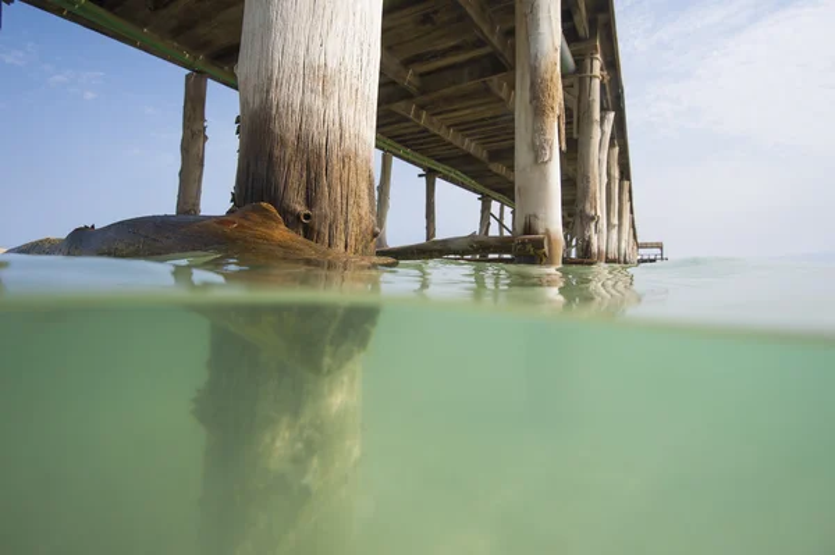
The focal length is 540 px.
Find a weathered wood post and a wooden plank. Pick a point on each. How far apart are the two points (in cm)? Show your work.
Weathered wood post: pixel (589, 160), depth ≈ 499.5 cm
Wooden plank: pixel (468, 246), depth ≈ 355.4 cm
Difference in the image plane ≈ 153.0 cm
Depth difference = 499.5 - 355.4 = 144.1 cm
Distance = √(difference in the image plane² + depth difference²) = √(153.0² + 144.1²) = 210.2 cm
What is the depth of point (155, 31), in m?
4.419
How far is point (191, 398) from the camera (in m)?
1.468
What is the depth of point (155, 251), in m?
2.016
